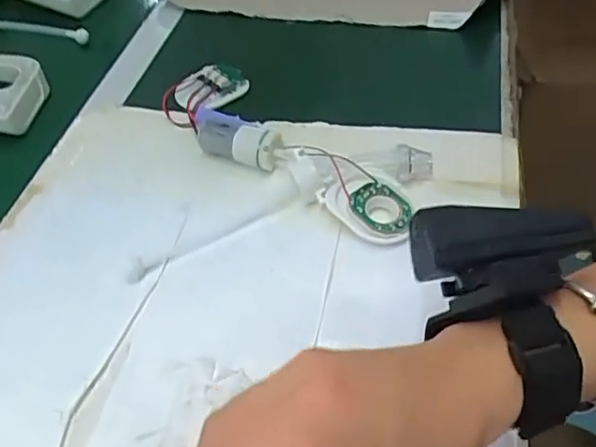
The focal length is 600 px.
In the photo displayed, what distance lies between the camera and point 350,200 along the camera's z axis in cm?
37.6

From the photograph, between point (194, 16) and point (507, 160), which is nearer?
point (507, 160)

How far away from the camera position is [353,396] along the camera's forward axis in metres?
0.204

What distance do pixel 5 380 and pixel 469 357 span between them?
0.800 ft

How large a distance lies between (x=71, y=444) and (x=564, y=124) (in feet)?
3.241

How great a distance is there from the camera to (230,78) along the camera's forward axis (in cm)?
48.9

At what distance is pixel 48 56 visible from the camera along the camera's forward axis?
58.4 cm

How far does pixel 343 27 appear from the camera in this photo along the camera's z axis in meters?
0.540

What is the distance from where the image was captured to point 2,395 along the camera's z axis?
0.317 metres

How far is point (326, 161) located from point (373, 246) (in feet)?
0.228

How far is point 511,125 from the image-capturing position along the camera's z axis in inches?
17.40

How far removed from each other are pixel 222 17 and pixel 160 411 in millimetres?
397

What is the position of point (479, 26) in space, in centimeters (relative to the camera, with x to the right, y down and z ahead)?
(15.8, -17.2, 52.2)

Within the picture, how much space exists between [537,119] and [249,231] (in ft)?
2.663

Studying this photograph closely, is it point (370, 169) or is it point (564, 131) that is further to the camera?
point (564, 131)

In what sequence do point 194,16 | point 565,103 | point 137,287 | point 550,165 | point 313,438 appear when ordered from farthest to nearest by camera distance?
1. point 550,165
2. point 565,103
3. point 194,16
4. point 137,287
5. point 313,438

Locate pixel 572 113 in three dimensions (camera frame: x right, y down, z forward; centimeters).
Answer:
(47.1, -18.8, 102.7)

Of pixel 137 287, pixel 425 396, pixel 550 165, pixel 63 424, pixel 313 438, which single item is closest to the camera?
pixel 313 438

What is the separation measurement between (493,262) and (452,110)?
13.58 inches

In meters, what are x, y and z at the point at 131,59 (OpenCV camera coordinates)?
(-0.159, -0.156, 0.569)

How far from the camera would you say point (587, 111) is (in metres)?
1.024

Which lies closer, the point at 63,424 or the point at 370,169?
the point at 63,424

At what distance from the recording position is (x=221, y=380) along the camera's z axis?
316 millimetres
